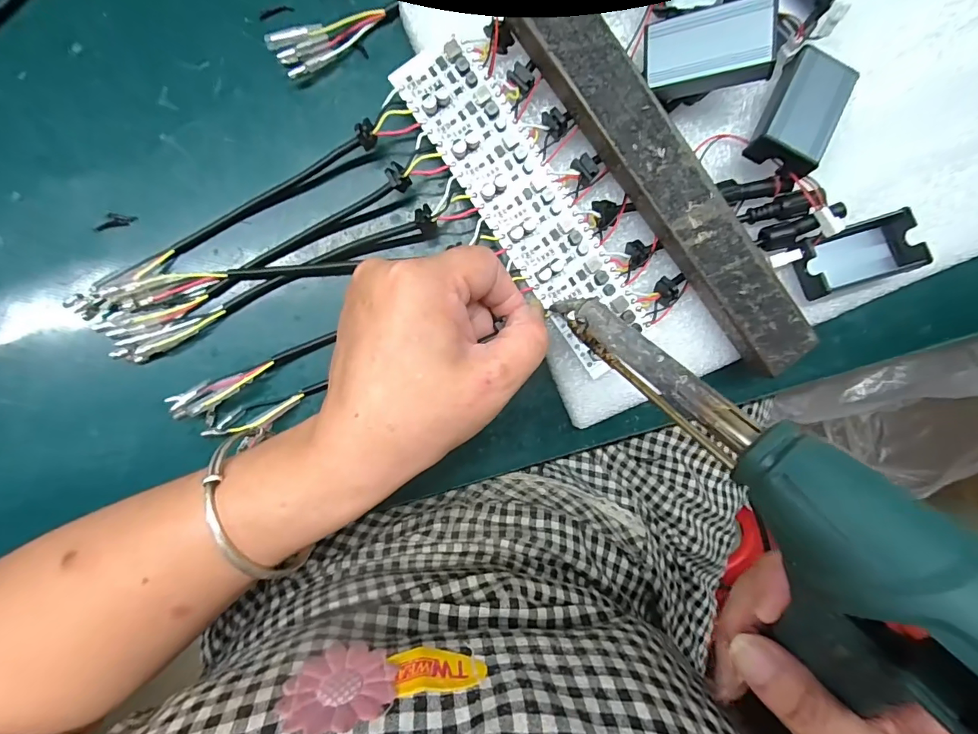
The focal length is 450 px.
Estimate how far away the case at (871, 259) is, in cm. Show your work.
Edges: (800, 287), (927, 244)
Real size: about 6.5 cm
Size in pixels = sqrt((927 - 800)^2 + (287 - 244)^2) = 134 px
Distance = focal length * real size / size in pixels = 450 * 6.5 / 134 = 21.8 cm
